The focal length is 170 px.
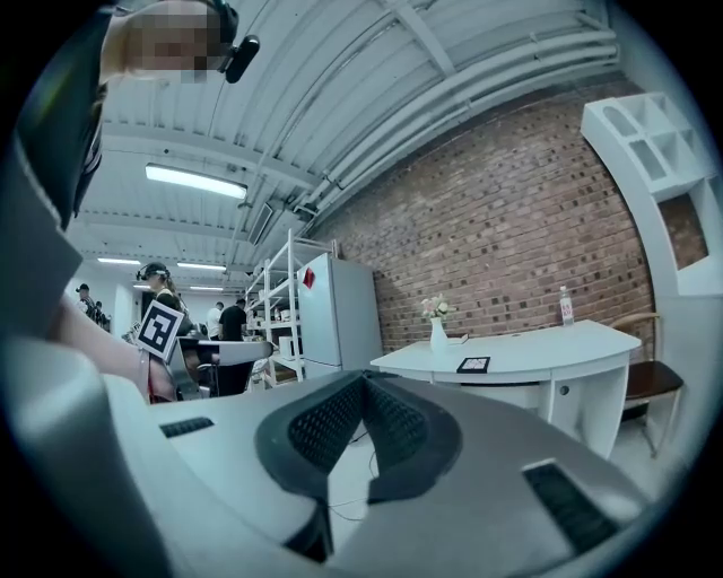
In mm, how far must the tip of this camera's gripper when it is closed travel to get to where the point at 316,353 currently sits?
1383

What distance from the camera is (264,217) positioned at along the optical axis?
7.741 feet

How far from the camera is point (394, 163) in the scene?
1.64 m

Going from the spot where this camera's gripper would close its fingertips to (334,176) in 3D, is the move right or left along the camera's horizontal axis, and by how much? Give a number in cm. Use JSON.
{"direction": "left", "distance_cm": 28.4}

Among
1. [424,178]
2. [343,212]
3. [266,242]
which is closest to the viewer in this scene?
[424,178]

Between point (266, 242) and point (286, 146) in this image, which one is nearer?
point (286, 146)

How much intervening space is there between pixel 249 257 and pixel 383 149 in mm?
4393

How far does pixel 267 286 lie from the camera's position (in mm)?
2288

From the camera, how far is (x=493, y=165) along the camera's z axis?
95.3cm

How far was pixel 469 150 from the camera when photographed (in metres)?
1.07

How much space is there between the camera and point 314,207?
2.27 m

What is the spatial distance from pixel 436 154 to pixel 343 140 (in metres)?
1.07

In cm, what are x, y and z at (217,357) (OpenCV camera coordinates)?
(-18.3, 9.4, 16.9)

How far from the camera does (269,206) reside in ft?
7.21

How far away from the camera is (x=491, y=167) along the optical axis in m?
0.96

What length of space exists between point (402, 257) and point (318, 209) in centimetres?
150.9

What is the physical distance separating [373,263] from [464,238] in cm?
91.9

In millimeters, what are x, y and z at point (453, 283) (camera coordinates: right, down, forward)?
(699, -1, 1190)

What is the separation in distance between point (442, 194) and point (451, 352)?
48.54 inches

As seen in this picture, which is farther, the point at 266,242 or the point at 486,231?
the point at 266,242

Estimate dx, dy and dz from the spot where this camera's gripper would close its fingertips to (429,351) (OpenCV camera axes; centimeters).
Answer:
(43.3, 36.6, 86.1)

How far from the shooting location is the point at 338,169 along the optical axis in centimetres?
161.8

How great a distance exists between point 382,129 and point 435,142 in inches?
21.42

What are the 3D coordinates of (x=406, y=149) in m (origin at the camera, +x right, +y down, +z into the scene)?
(0.473, -1.413, 1.479)

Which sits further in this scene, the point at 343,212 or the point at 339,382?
the point at 343,212

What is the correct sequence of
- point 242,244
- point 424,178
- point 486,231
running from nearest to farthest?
point 486,231, point 424,178, point 242,244

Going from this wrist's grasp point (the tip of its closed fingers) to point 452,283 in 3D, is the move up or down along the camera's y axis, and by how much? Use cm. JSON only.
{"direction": "up", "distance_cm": 5.4}
